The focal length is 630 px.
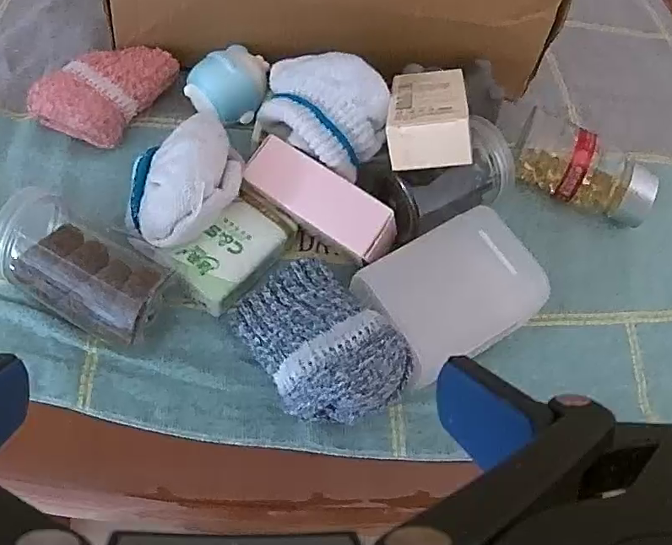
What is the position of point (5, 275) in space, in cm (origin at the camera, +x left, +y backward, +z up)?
(15.6, -27.0, -0.4)

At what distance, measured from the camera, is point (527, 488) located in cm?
7.6

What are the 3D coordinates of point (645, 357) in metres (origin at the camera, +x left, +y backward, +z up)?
(-0.177, -0.326, -0.051)

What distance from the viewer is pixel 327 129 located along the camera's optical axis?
1.015ft

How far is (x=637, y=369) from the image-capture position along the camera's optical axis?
1.053 feet

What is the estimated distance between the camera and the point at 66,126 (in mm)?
344

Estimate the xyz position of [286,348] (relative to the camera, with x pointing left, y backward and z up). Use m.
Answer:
(0.021, -0.270, -0.033)

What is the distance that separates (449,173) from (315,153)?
0.070 metres

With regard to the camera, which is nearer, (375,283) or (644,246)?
(375,283)

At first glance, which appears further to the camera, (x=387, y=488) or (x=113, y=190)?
(x=113, y=190)

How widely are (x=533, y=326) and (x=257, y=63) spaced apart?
0.218 metres

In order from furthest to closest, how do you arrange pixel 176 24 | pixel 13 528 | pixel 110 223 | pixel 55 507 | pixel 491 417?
pixel 176 24
pixel 110 223
pixel 55 507
pixel 491 417
pixel 13 528

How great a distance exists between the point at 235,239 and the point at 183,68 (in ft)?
0.499

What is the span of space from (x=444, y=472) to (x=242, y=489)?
9.3cm

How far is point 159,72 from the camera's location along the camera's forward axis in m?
0.358

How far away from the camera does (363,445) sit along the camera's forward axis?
0.284m

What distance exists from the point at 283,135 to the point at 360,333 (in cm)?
12.5

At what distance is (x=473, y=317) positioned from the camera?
285mm

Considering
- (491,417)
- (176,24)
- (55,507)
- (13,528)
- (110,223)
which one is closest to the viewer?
(13,528)

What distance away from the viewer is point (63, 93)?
0.330 meters

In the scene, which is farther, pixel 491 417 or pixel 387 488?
pixel 387 488

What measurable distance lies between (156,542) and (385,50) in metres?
0.361

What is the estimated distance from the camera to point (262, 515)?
26.3 centimetres
